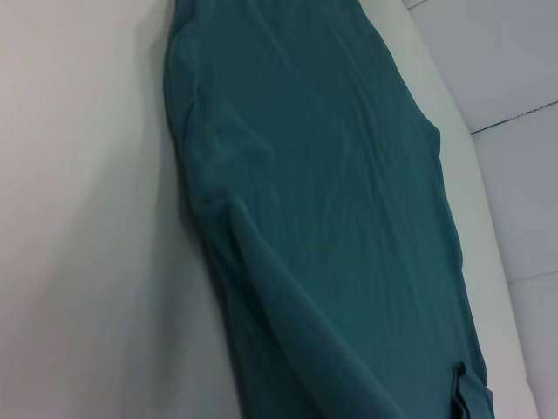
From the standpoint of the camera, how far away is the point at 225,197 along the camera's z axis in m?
0.257

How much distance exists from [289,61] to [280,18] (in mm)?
40

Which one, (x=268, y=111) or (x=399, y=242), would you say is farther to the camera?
(x=399, y=242)

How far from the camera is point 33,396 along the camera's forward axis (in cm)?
15.7

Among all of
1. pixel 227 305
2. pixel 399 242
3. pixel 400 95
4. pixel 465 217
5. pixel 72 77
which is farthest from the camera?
pixel 465 217

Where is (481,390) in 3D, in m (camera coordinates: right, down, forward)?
(0.214, 0.182, 0.551)

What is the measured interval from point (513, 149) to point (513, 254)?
0.250 meters

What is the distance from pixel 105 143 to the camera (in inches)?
8.44

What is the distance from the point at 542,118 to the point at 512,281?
0.379 meters

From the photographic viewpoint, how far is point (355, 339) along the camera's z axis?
0.359m

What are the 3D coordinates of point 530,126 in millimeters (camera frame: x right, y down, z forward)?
(560, -189, 1166)

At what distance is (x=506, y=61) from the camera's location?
1075 millimetres

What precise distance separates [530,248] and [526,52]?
38.4 cm

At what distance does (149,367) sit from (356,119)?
1.227 feet

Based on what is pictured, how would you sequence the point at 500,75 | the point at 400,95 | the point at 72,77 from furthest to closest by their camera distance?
1. the point at 500,75
2. the point at 400,95
3. the point at 72,77

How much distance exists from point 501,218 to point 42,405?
109.3cm

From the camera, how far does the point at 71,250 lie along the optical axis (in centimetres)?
18.4

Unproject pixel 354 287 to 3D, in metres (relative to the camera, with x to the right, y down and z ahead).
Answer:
(0.059, 0.054, 0.386)

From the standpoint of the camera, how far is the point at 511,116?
1193 mm

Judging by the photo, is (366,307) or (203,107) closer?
(203,107)

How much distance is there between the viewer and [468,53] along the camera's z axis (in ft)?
3.487

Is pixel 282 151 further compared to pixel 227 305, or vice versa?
pixel 282 151

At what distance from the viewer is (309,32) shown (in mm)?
471
